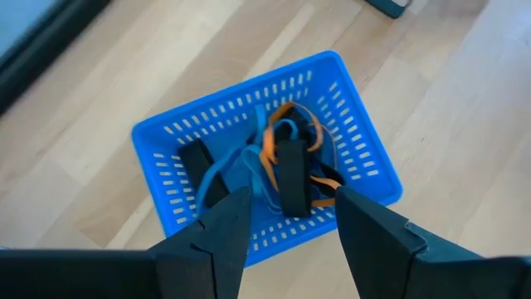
**Question:** what depth is the blue plastic tray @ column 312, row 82 at
A. 9.8 cm
B. 4.5 cm
C. 46.9 cm
D. 21.5 cm
**Answer:** D. 21.5 cm

**Question:** Is the blue plastic tray found on the right side of the jaws from the camera's view?
A. Yes
B. No
**Answer:** A. Yes

**Question:** Where does the blue plastic tray lie vertically with respect to the gripper's line of approach, according to the wrist camera?
A. 3.4 cm down
B. 3.4 cm up
**Answer:** B. 3.4 cm up

